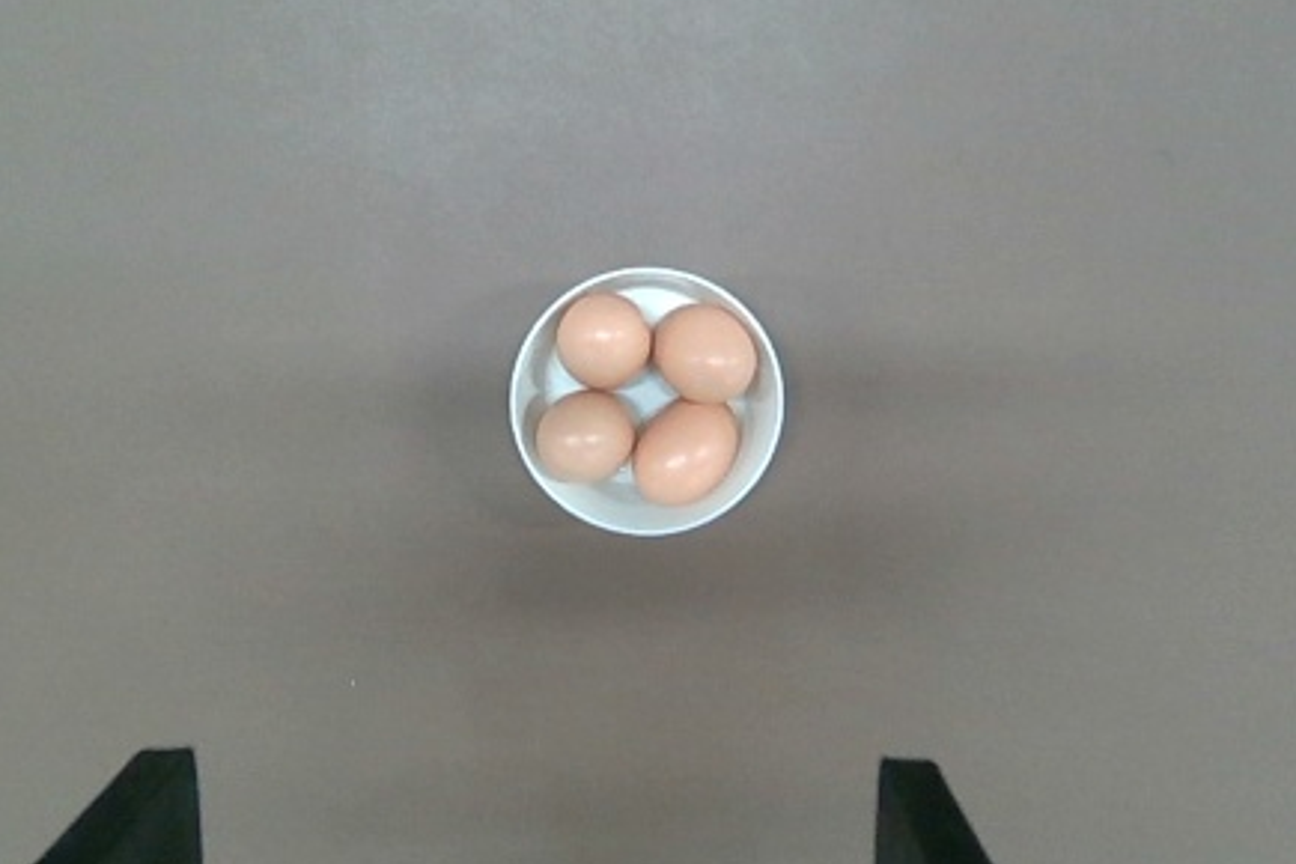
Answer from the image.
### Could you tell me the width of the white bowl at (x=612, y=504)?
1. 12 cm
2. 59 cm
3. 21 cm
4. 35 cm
1

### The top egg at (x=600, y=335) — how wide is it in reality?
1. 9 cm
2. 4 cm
2

